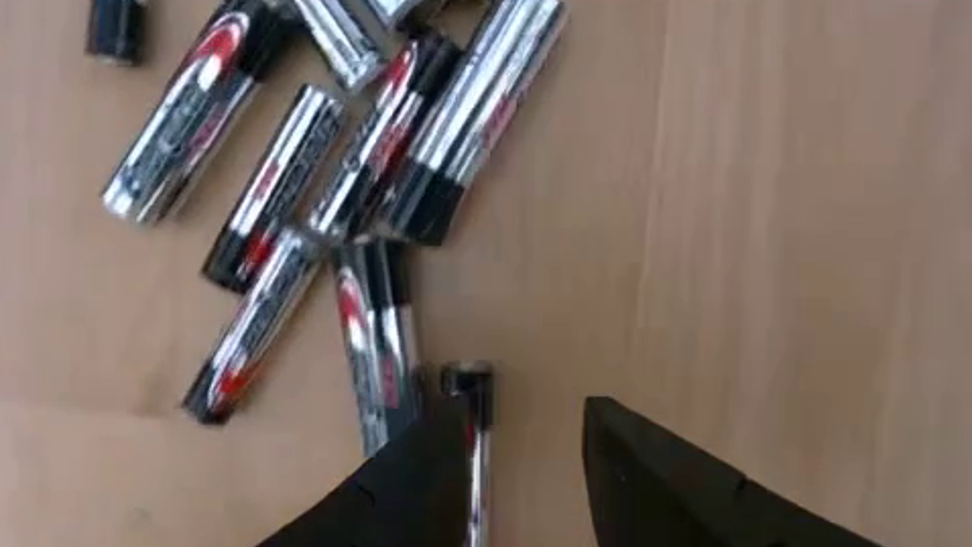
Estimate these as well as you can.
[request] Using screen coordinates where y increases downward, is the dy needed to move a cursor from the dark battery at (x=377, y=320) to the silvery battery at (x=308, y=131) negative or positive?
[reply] negative
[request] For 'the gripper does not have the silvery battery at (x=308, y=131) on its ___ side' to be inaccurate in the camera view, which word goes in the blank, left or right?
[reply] left
